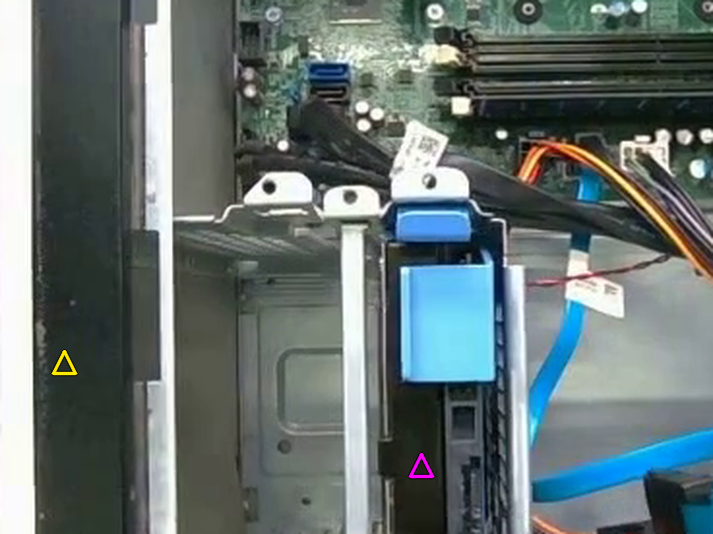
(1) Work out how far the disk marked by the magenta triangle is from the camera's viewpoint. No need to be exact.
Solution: 175 mm
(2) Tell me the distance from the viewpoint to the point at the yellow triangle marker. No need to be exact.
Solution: 162 mm
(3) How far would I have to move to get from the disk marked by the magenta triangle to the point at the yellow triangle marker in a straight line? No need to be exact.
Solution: 80 mm
